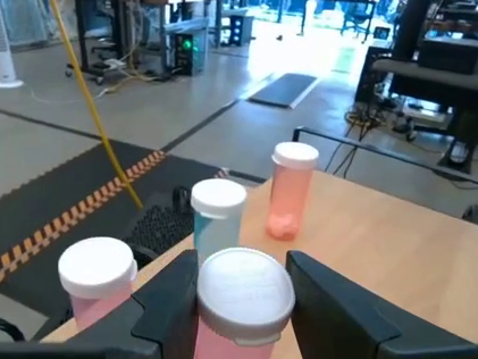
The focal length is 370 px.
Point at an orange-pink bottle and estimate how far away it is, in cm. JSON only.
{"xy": [294, 188], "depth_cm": 23.1}
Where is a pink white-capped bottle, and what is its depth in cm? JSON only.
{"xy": [237, 298], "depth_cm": 9.0}
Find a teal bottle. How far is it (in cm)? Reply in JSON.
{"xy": [217, 210], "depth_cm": 17.0}
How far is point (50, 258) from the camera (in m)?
1.658
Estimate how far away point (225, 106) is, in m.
3.475
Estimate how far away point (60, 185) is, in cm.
217.4
